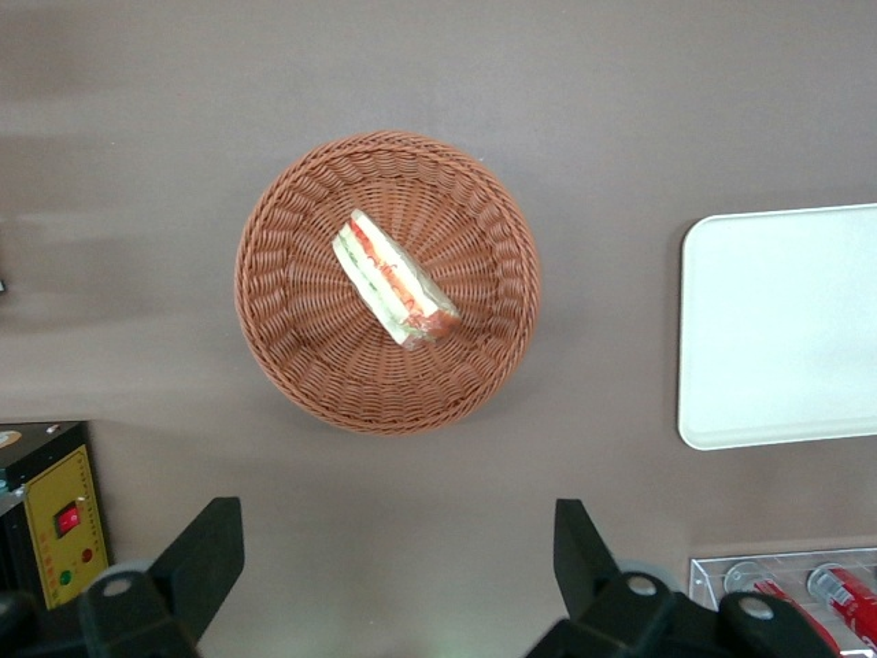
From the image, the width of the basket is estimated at 28.9 cm.
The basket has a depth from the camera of 56.2 cm.
